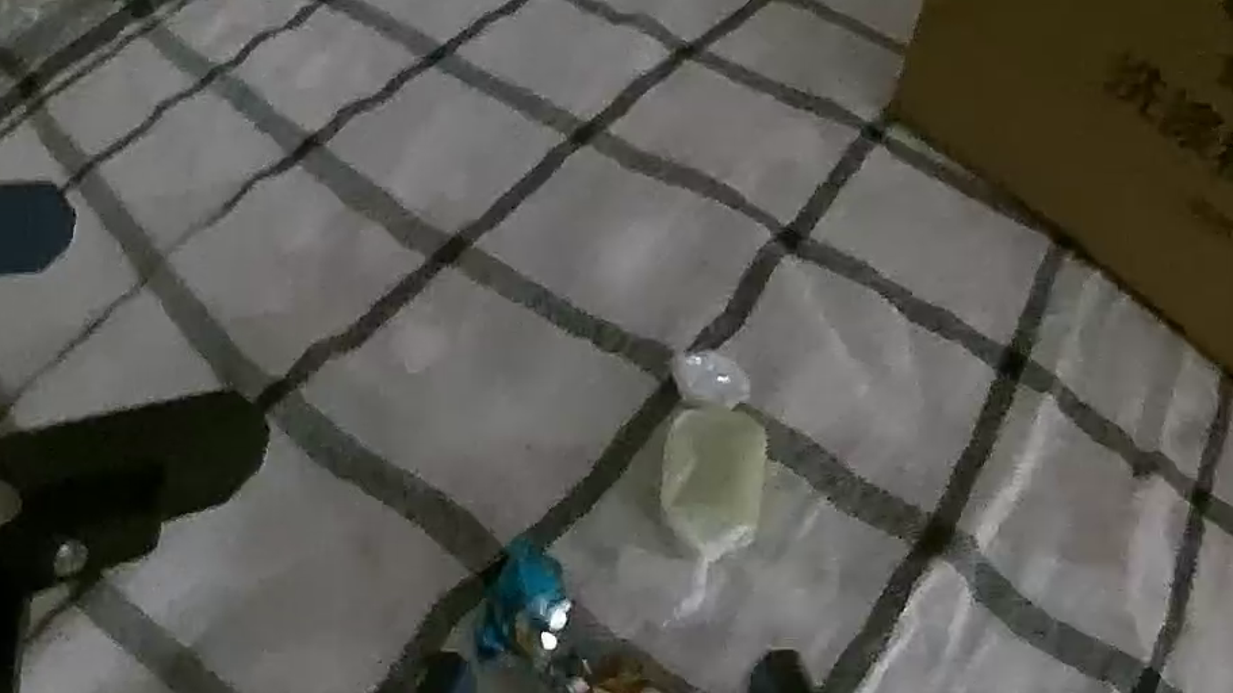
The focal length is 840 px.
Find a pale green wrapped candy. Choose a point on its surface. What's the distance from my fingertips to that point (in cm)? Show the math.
Where the fingertips would meet: at (618, 677), depth ≈ 12.9 cm
Pale green wrapped candy: at (708, 474), depth ≈ 14.4 cm
Forward = object depth - fingertip depth = 14.4 - 12.9 = 1.5 cm
Right of the fingertips ≈ 1.6 cm
Down from the fingertips ≈ -3.2 cm
Total distance = sqrt(forward^2 + right^2 + down^2) = sqrt(1.5^2 + 1.6^2 + (-3.2)^2) = 3.9 cm
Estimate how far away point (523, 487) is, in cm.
15.1
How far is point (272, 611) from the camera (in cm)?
13.7
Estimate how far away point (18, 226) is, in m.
0.123
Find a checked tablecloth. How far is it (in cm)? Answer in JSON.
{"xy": [382, 165], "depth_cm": 19.5}
